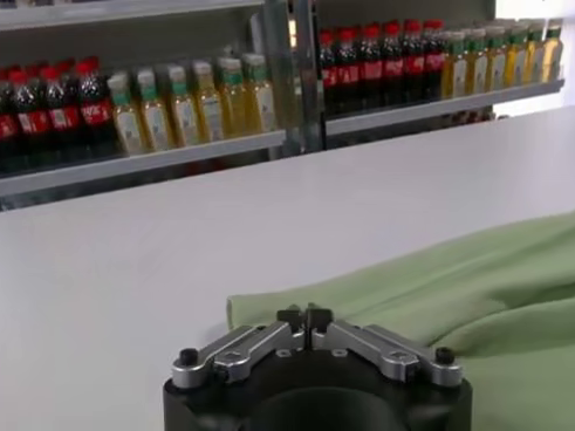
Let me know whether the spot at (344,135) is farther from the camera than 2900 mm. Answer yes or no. No.
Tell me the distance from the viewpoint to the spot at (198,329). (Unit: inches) 9.6
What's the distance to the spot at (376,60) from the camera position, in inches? 43.9
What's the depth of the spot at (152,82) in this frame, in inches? 38.4
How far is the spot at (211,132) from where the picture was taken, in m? 1.041
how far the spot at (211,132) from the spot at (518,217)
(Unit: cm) 84.2
